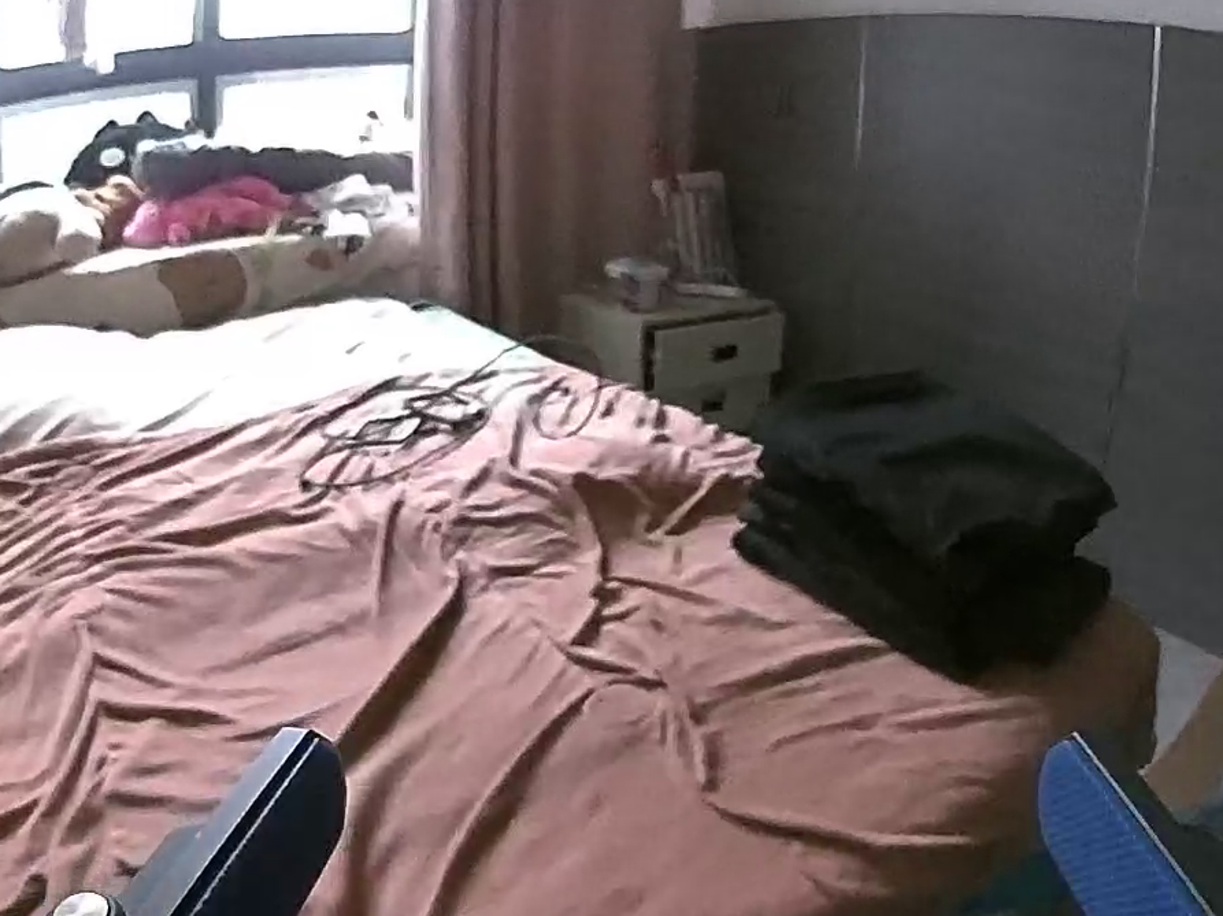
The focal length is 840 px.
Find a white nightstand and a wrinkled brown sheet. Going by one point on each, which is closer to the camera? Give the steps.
White nightstand: pixel (711, 356), depth: about 192.1 cm
Wrinkled brown sheet: pixel (642, 794), depth: about 50.5 cm
Depths: 50.5 < 192.1
Answer: wrinkled brown sheet
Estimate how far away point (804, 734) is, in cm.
57.0
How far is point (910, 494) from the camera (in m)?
0.67
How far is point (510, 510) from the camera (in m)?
0.86
